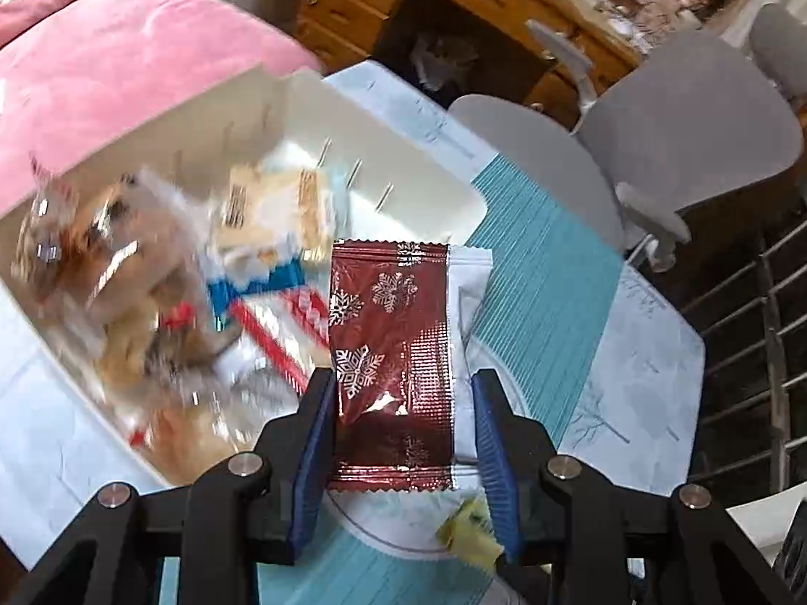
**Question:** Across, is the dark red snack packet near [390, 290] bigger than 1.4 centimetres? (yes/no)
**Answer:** Yes.

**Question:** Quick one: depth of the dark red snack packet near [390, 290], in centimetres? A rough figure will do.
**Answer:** About 12 centimetres.

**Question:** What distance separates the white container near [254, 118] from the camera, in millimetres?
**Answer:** About 399 millimetres.

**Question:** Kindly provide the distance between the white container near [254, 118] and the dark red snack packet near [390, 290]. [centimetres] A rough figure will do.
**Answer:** About 34 centimetres.

